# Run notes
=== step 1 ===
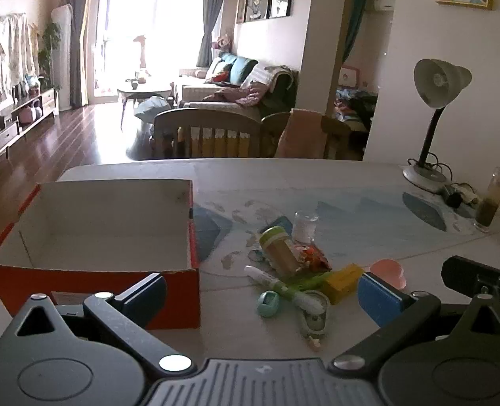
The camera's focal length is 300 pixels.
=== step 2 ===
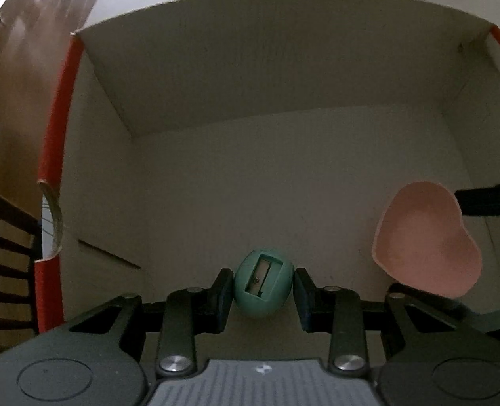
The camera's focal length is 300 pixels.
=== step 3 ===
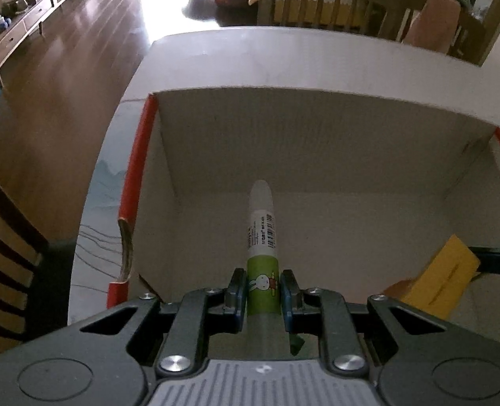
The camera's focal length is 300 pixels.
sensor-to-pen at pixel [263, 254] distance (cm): 16.0
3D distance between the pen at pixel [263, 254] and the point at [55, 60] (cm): 246.4
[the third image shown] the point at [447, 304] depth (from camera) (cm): 14.0
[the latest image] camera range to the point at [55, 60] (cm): 173.0
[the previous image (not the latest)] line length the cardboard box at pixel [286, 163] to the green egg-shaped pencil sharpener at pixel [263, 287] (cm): 9.6
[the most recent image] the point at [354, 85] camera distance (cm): 36.1
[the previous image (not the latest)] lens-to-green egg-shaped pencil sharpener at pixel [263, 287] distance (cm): 14.1
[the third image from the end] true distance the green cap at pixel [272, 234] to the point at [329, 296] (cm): 12.7
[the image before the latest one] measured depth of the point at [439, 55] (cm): 17.0
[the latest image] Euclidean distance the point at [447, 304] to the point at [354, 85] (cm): 31.2
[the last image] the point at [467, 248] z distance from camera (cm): 15.6
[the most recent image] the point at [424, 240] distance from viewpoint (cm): 23.9
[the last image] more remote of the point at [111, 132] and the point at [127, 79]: point at [127, 79]
